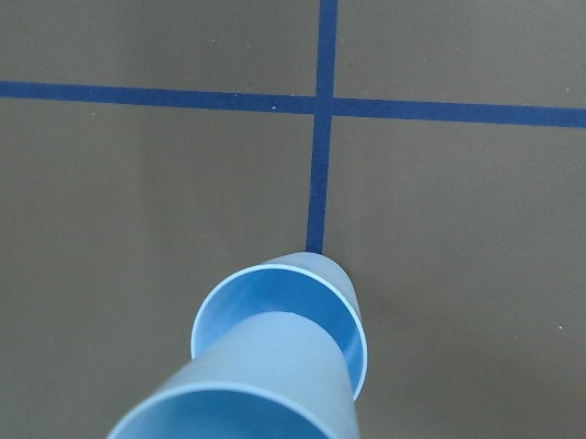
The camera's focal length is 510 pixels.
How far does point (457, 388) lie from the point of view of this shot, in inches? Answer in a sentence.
Along the camera's viewing axis, point (457, 388) is 11.4 in out.
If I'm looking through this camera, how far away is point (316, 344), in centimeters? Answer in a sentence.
Point (316, 344) has a depth from the camera of 17.6 cm.
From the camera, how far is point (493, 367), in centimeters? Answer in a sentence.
The camera sees point (493, 367) at a depth of 28.5 cm.
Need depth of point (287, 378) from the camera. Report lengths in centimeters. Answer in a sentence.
Along the camera's viewing axis, point (287, 378) is 14.3 cm out.
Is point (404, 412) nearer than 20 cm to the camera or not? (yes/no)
no
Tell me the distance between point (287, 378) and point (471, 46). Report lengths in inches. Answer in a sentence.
A straight line from point (287, 378) to point (471, 46) would be 8.2 in long.
